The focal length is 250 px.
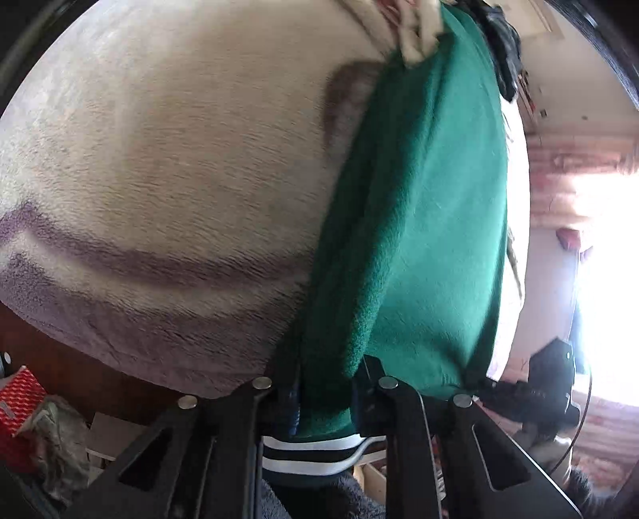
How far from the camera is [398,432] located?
0.050 m

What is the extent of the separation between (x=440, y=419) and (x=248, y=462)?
5.7cm

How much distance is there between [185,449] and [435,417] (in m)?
0.072

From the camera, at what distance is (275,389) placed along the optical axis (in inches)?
2.89

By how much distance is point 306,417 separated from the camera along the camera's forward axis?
0.089 meters

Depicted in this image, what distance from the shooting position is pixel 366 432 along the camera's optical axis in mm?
63

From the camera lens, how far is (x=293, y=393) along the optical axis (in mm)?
72

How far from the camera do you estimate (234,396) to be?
0.067 meters

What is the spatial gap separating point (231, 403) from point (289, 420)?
0.060ft

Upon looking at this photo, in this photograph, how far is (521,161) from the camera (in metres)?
0.465

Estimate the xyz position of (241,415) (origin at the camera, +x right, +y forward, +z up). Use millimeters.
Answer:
(-22, 57, -43)

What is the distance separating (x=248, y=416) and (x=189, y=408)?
0.77 inches

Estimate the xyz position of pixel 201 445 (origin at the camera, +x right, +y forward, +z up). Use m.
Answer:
(-0.033, 0.049, -0.051)

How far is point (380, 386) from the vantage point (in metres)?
0.073

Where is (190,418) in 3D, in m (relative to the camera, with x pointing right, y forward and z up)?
(-0.037, 0.054, -0.045)

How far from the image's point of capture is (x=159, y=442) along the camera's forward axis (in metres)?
0.043
